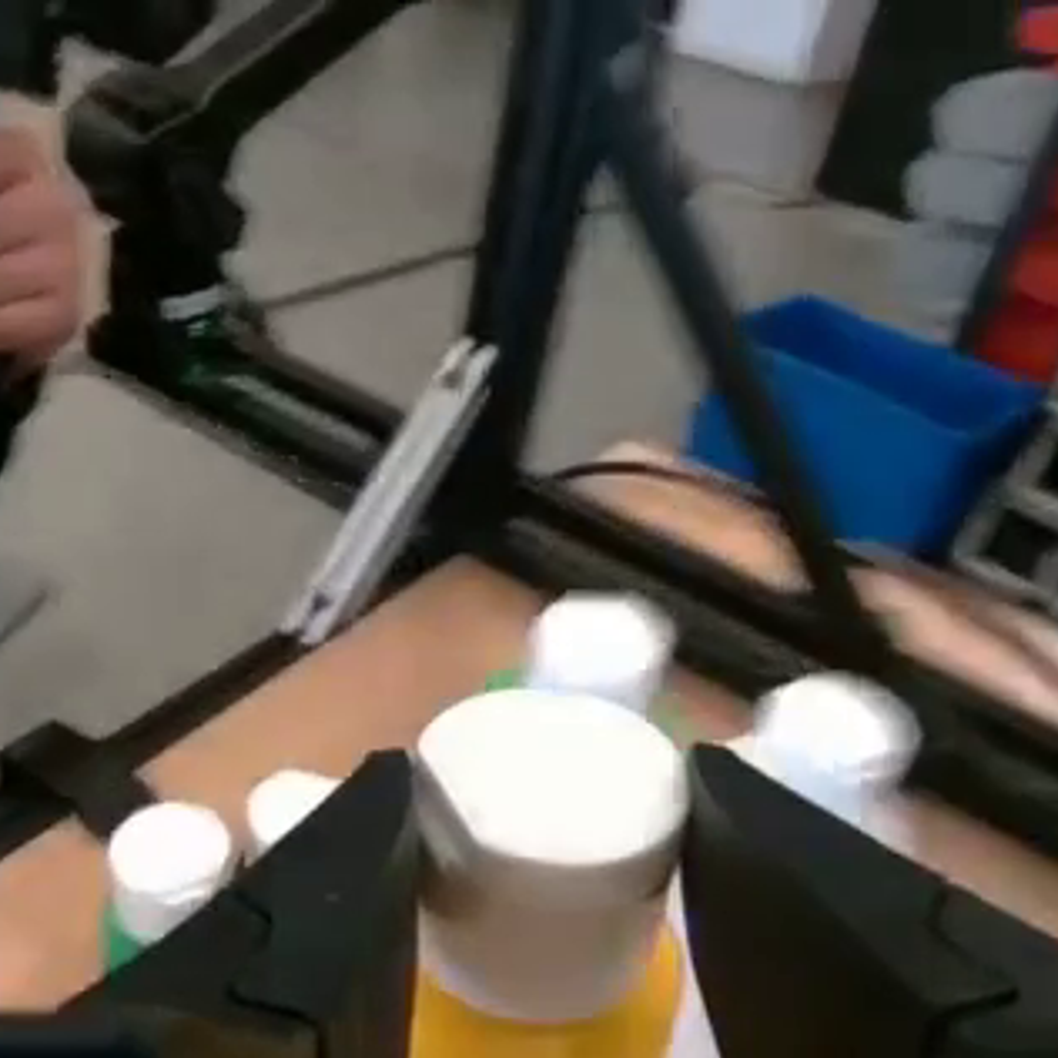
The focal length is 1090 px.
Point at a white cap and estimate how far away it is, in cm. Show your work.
Location: (169, 852)
Edge pixels: (112, 902), (222, 820)
Size in the image = √((222 - 112)² + (902 - 820)²) = 137 px
True size ≈ 3.0 cm
Depth = focal length × true size / size in the image = 1090 × 3.0 / 137 = 23.9 cm
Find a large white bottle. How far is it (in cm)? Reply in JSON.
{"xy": [828, 741], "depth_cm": 21.9}
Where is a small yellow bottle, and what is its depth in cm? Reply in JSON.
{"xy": [547, 768], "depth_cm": 10.3}
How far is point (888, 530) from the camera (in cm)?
194.3
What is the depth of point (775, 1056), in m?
0.080
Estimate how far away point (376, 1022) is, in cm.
7.6
